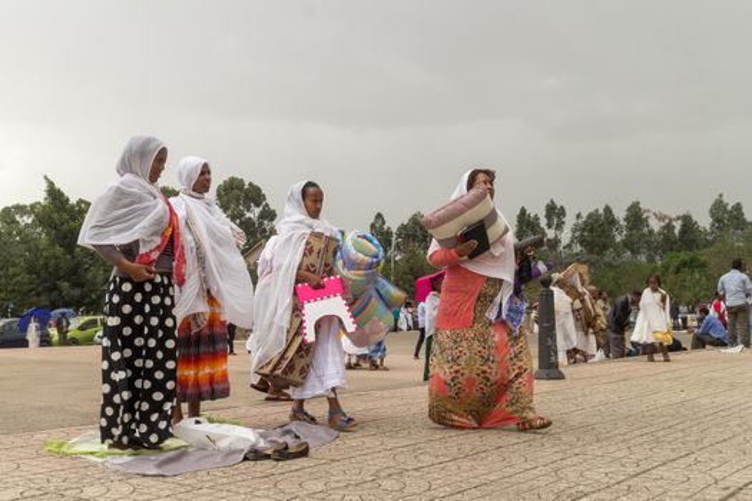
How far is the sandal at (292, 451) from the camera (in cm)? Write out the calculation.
Endpoints: (270, 453), (309, 448)
Actual span ≈ 23.0 cm
Apparent span = √((309 − 270)² + (453 − 448)²) = 39 px
Focal length ≈ 790 px
Distance from the camera = focal length × actual span ÷ apparent span = 790 × 23.0 ÷ 39 = 465.9 cm
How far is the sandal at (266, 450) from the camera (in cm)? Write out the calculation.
Endpoints: (247, 451), (285, 450)
Actual span ≈ 22.6 cm
Apparent span = √((285 − 247)² + (451 − 450)²) = 38 px
Distance from the camera = focal length × actual span ÷ apparent span = 790 × 22.6 ÷ 38 = 469.8 cm
